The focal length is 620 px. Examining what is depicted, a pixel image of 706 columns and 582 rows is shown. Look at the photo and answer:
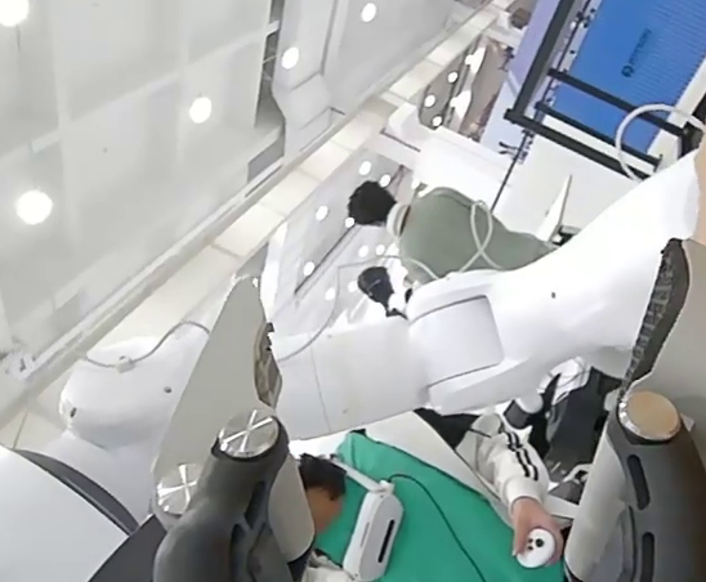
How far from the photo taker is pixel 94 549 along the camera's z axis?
37.9 cm

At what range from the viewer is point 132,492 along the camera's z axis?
47.5 centimetres

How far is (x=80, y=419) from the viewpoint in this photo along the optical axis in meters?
0.489

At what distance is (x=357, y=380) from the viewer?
52.1 cm

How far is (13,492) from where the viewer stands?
39.3 cm
